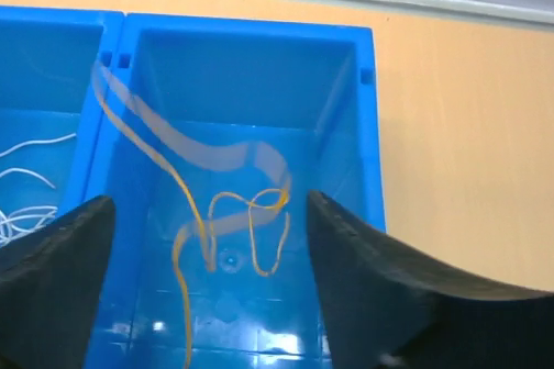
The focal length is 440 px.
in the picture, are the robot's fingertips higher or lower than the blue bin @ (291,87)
lower
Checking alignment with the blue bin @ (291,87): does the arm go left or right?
right
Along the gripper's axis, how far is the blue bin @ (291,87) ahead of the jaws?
0.146 m
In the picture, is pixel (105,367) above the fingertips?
no
